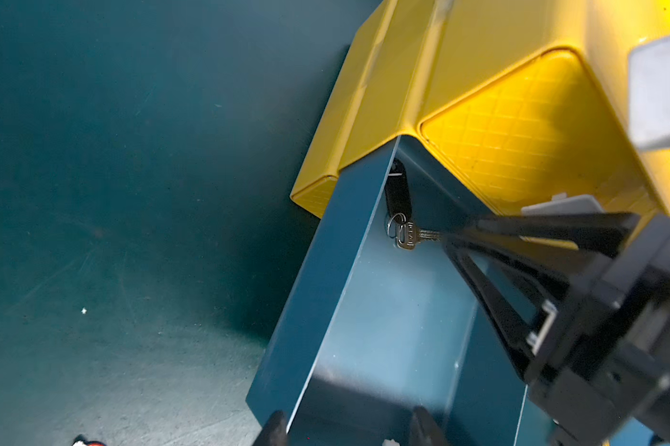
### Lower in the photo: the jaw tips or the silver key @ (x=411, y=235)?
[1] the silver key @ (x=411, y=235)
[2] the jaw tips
2

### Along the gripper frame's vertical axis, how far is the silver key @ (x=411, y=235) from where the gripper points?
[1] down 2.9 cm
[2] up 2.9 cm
1

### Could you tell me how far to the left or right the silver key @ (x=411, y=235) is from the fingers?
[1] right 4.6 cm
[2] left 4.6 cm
1

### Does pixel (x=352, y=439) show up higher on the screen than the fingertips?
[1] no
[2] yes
1

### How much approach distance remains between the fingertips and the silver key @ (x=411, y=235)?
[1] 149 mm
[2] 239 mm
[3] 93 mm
1

